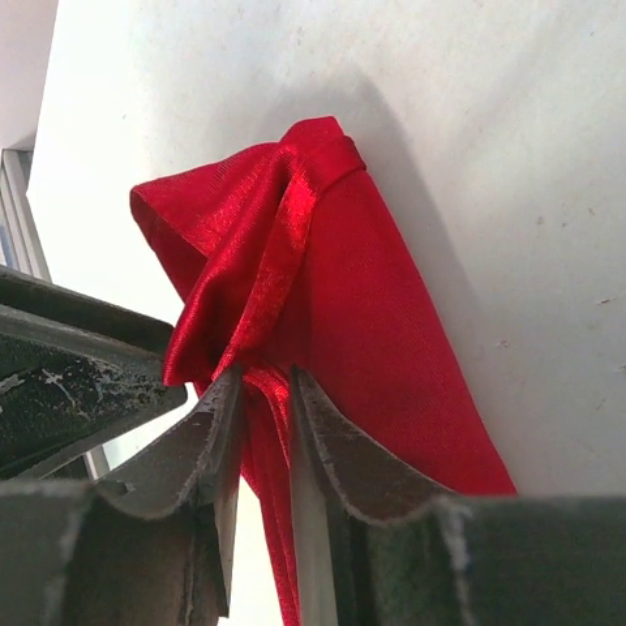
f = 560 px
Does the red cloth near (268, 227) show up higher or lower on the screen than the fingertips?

In the photo, the red cloth near (268, 227) appears higher than the fingertips.

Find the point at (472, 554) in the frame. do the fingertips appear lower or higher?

In the frame, the fingertips appear higher than the point at (472, 554).

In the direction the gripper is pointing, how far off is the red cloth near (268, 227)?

1.7 cm from the fingertips.

